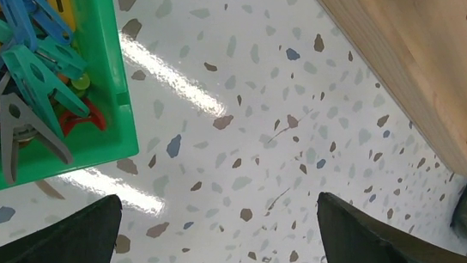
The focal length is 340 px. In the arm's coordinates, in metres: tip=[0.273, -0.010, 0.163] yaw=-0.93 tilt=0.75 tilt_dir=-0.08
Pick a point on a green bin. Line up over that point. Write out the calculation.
Green bin: pixel (117, 62)
Where the gripper would land: (125, 123)
Offset right in the picture ≈ -0.022 m
Offset up in the picture ≈ 0.055 m
Picture right, in the arm's axes = (cos(yaw), sin(yaw)) = (cos(-0.93), sin(-0.93)) = (0.598, -0.802)
Picture up, in the arm's axes = (-sin(yaw), cos(yaw)) = (0.802, 0.598)
Move = offset right · picture right + offset up · picture up = -0.022 · (0.598, -0.802) + 0.055 · (0.802, 0.598) = (0.031, 0.051) m
New position = tip + move = (0.273, -0.010) + (0.031, 0.051) = (0.304, 0.041) m
Length of the move = √(0.031² + 0.051²) = 0.060 m
Lined up before moving (within 0.02 m)? 0.060 ≥ 0.02, so no
